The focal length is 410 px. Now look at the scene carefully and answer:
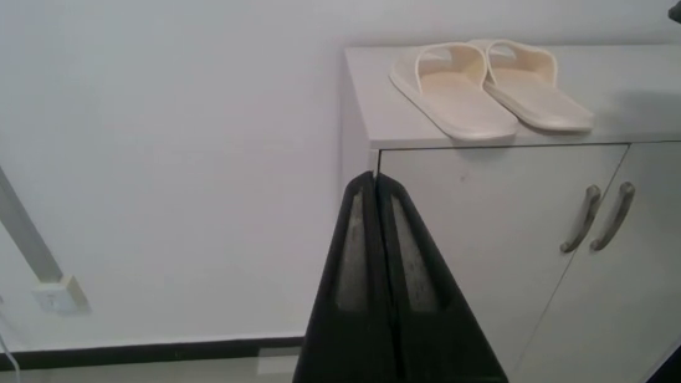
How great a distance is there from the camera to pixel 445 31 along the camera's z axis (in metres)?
0.670

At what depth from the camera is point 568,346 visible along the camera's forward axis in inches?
26.58

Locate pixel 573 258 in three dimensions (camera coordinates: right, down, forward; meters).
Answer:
(0.313, 0.090, 0.538)

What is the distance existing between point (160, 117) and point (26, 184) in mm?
297

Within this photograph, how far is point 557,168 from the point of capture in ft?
1.457

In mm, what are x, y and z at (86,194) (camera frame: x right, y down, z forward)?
(-483, 6, 759)

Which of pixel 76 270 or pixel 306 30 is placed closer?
pixel 306 30

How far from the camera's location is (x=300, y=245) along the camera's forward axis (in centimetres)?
88.3

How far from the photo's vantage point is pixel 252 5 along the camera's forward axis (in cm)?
61.4

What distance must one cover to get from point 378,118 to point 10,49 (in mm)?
585

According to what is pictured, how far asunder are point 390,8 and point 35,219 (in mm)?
771

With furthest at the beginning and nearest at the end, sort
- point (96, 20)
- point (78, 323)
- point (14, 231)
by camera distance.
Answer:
point (78, 323) > point (14, 231) > point (96, 20)

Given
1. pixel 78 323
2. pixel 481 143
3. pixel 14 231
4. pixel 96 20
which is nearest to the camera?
pixel 481 143

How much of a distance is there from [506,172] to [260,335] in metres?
0.840

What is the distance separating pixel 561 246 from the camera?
0.520m

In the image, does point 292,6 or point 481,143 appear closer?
point 481,143

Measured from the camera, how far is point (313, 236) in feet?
2.859

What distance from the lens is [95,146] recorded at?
0.706 meters

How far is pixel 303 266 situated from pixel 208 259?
21.2cm

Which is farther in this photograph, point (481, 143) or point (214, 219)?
point (214, 219)

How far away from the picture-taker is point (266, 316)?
3.331 feet

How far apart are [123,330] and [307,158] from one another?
0.674 m

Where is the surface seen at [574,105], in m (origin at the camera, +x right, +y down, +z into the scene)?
(0.252, -0.093, 0.435)
